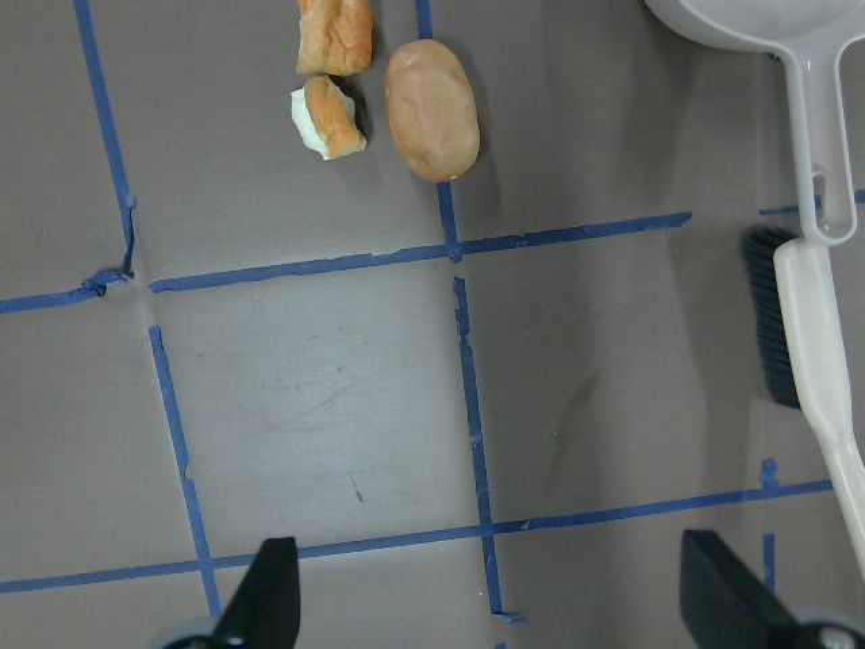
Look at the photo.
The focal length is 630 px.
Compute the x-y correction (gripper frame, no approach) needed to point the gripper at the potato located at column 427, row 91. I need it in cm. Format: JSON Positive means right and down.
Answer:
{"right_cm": -2.0, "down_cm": -18.0}
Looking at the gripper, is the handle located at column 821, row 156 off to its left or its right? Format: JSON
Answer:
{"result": "right"}
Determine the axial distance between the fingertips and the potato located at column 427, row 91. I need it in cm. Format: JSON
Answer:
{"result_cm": 26.3}
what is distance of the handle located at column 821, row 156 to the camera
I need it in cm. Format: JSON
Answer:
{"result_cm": 40.0}
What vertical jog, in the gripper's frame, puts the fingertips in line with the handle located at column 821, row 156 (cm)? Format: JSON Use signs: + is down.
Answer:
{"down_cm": -13.9}
